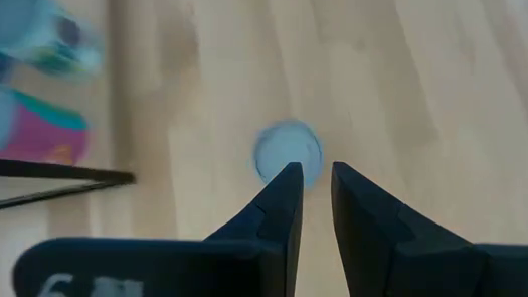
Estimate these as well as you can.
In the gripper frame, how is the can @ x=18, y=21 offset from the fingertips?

left by 22.8 cm / up by 4.1 cm / forward by 17.7 cm

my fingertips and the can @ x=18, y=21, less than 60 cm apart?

yes

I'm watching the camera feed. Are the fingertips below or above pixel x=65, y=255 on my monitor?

above

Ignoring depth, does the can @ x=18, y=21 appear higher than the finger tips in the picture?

yes

